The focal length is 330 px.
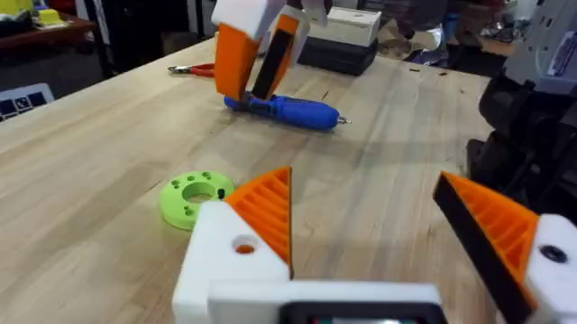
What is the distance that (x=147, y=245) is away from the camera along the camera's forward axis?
345 millimetres

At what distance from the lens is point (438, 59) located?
3.425 feet

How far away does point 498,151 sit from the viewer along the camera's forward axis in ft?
1.381

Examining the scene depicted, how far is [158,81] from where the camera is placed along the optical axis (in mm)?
689

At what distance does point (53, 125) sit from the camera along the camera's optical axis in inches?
20.68

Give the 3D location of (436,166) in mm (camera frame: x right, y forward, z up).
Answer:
(232, 506, -1)

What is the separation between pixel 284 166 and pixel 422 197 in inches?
7.61

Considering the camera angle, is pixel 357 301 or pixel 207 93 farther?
pixel 207 93

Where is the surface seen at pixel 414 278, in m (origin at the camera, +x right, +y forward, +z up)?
(0.131, 0.336, -0.116)

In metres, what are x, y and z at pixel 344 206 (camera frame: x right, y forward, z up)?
(0.075, 0.416, -0.052)

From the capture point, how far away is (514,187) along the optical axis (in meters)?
0.407

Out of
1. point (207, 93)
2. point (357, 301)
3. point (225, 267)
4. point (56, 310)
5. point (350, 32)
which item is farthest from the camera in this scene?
point (350, 32)

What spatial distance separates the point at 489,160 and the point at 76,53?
3.781 m

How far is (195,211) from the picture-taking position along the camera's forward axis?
0.363 metres

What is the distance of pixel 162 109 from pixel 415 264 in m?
0.482

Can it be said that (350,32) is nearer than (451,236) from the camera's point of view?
No

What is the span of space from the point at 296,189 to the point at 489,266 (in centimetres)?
29.4

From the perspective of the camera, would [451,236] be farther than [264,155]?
No

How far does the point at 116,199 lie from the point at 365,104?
1.584 ft

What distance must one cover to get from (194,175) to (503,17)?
5.682 feet

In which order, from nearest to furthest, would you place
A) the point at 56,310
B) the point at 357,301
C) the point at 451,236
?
the point at 357,301 < the point at 56,310 < the point at 451,236

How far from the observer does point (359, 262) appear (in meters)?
0.348

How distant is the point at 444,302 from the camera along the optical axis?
31.5 cm
